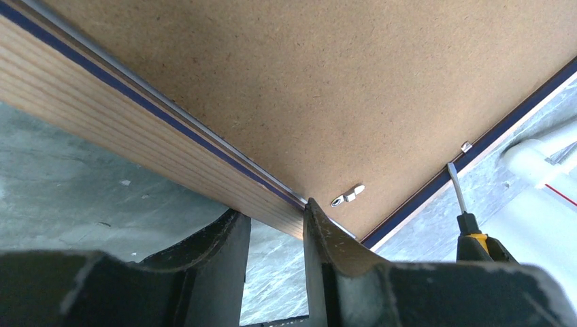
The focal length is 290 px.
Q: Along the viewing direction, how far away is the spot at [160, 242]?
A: 136 millimeters
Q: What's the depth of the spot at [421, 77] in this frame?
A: 139 millimeters
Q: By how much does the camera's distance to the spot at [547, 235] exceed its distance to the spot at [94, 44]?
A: 560 millimeters
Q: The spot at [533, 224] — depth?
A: 649 millimeters
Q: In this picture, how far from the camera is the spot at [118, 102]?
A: 76 millimeters
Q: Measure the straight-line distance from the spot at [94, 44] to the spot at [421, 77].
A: 131 millimeters
